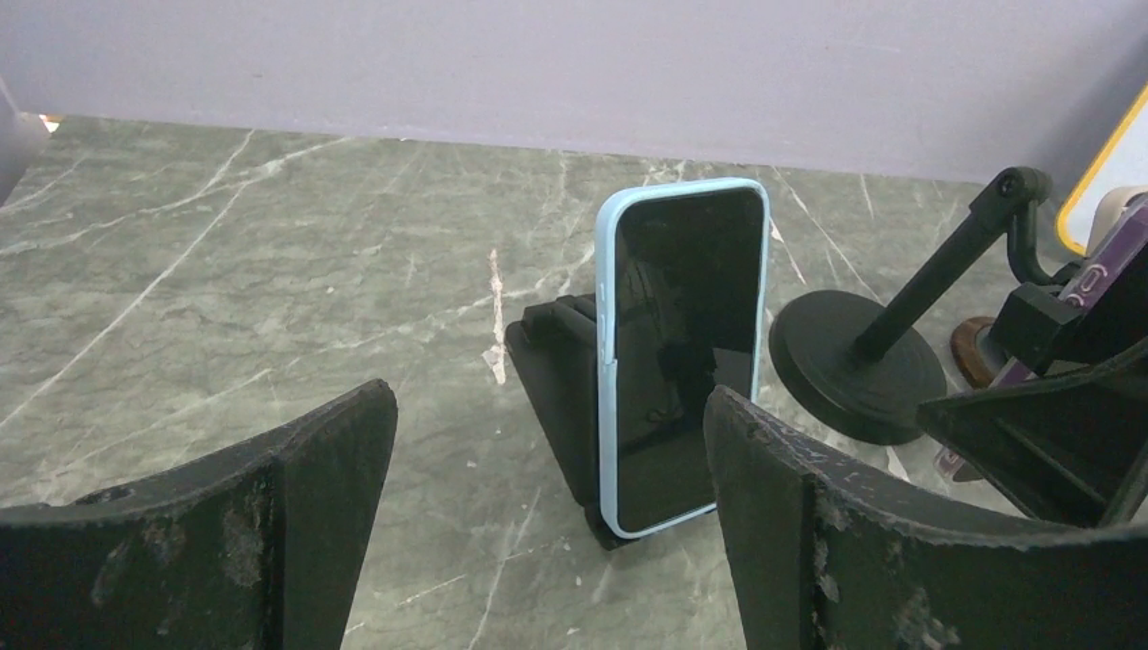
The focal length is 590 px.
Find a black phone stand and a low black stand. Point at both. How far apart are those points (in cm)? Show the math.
Black phone stand: pixel (551, 339), depth: about 33.3 cm
Low black stand: pixel (854, 359), depth: about 35.8 cm
Offset across the image: about 18.6 cm
Depth offset = 35.8 - 33.3 = 2.5 cm
Total distance = sqrt(offset across the image^2 + depth offset^2) = sqrt(18.6^2 + 2.5^2) = 18.8 cm
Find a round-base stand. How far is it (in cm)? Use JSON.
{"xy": [863, 393], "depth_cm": 34.3}
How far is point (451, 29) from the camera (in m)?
0.400
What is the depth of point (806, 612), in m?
0.085
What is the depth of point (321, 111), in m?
0.424
